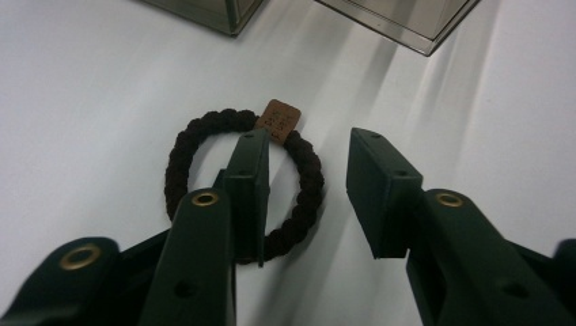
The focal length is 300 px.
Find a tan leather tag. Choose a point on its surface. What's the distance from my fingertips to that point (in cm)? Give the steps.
Where the fingertips would meet: at (314, 168), depth ≈ 11.2 cm
Tan leather tag: at (280, 116), depth ≈ 12.1 cm
Ahead = object depth - fingertip depth = 12.1 - 11.2 = 0.9 cm
Right of the fingertips ≈ -1.3 cm
Down from the fingertips ≈ -2.1 cm
Distance = √(ahead² + right² + down²) = √(0.9² + (-1.3)² + (-2.1)²) = 2.6 cm
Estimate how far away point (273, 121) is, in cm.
12.0
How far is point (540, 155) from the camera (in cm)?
12.6
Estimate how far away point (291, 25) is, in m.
0.147
